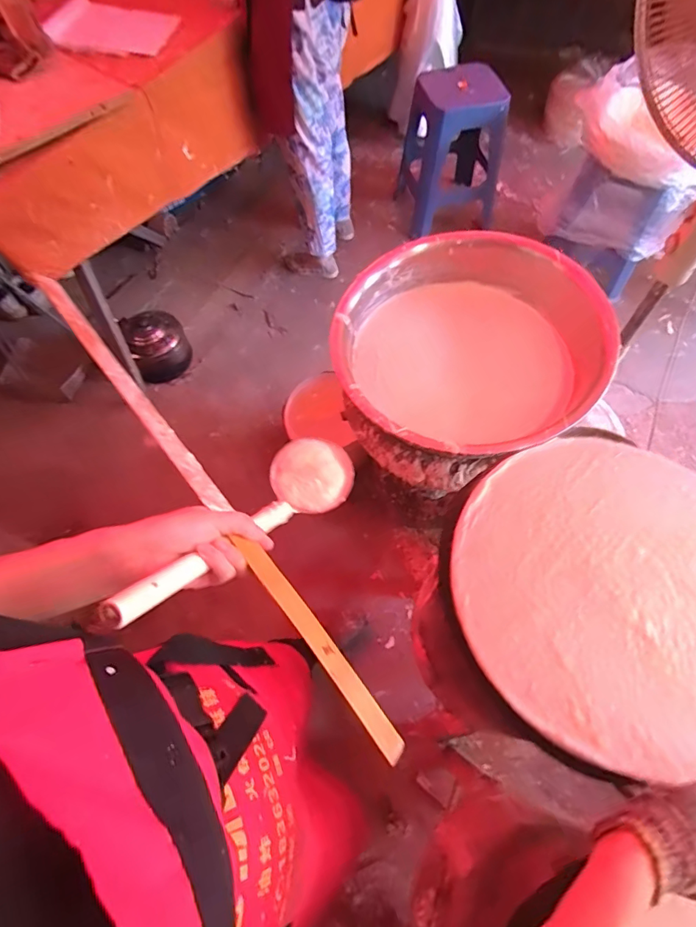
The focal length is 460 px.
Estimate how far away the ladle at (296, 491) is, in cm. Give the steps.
Endpoints: (98, 606), (351, 462)
True size ≈ 27.8 cm
Size in pixels = √((351 − 98)² + (606 − 462)²) = 291 px
Distance = focal length × true size ÷ size in pixels = 460 × 27.8 ÷ 291 = 43.9 cm
